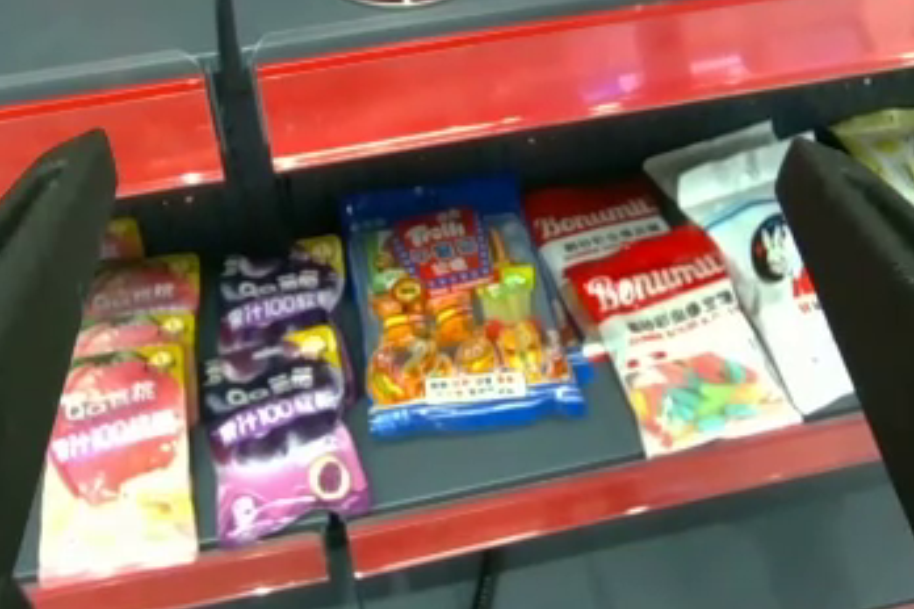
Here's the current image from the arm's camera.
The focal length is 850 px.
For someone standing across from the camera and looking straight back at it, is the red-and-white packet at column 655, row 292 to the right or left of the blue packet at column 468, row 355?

Left

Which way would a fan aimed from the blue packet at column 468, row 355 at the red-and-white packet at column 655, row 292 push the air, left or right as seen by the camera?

Right

